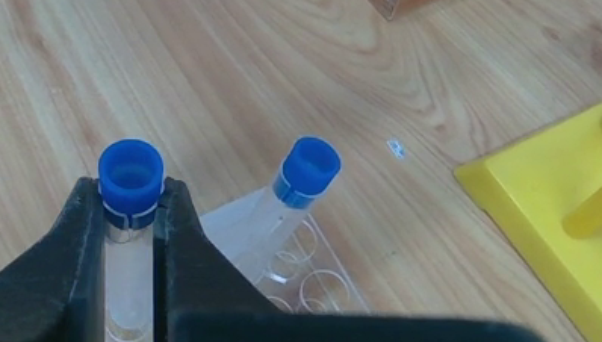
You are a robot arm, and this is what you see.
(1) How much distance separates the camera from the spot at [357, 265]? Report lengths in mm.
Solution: around 247 mm
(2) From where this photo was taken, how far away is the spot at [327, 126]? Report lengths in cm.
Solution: around 27 cm
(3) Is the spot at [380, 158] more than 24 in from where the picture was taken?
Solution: no
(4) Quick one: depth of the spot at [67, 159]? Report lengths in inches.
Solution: around 10 in
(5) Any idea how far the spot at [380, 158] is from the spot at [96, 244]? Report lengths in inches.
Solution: around 7 in
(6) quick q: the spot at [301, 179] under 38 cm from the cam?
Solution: yes
